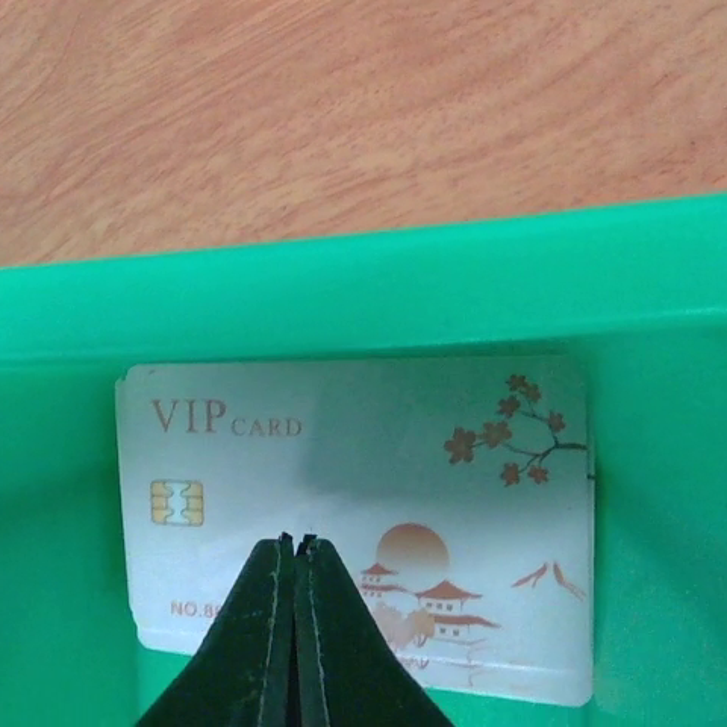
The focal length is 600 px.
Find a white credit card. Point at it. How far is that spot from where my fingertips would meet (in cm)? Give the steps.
Where the fingertips would meet: at (293, 570), depth ≈ 9.5 cm
White credit card: at (439, 470), depth ≈ 10.5 cm
Ahead = object depth - fingertip depth = 10.5 - 9.5 = 1.0 cm
Right of the fingertips ≈ 2.6 cm
Down from the fingertips ≈ -1.4 cm
Total distance = √(ahead² + right² + down²) = √(1.0² + 2.6² + (-1.4)²) = 3.1 cm
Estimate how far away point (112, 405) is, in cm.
13.0
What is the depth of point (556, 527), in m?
0.10
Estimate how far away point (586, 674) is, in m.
0.10
